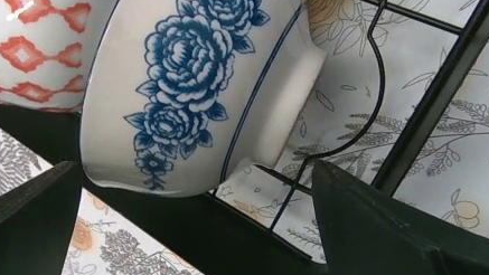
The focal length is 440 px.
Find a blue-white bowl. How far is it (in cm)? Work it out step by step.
Location: (207, 64)
Opposite edges: (110, 19), (300, 110)
Size in the image = sqrt((300 - 110)**2 + (110 - 19)**2) = 211 px
Actual size ~ 6.8 cm
Distance = focal length * actual size / size in the image = 440 * 6.8 / 211 = 14.2 cm
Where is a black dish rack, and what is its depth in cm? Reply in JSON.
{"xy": [245, 257], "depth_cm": 20.9}
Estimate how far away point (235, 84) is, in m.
0.133
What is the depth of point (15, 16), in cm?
15.4
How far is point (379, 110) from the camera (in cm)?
20.8
